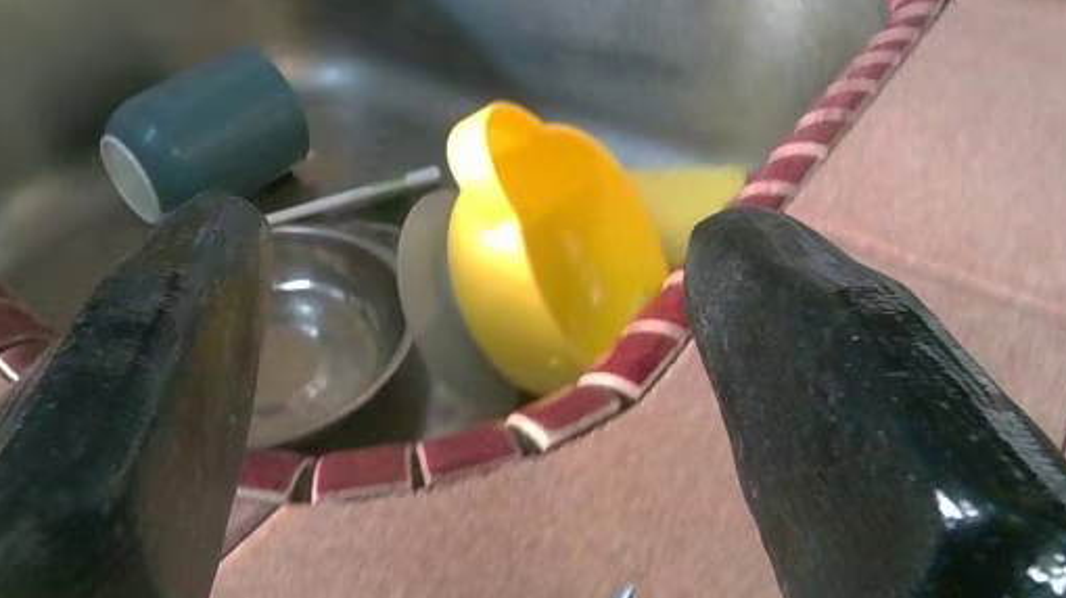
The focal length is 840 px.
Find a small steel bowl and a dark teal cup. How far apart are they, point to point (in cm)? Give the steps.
Small steel bowl: pixel (335, 333), depth: about 38.8 cm
Dark teal cup: pixel (224, 128), depth: about 45.1 cm
Difference in the image plane: about 11.9 cm
Depth difference = 45.1 - 38.8 = 6.3 cm
Total distance = sqrt(difference in the image plane^2 + depth difference^2) = sqrt(11.9^2 + 6.3^2) = 13.5 cm
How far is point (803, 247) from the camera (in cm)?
8.4
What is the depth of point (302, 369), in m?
0.378
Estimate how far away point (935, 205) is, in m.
0.196
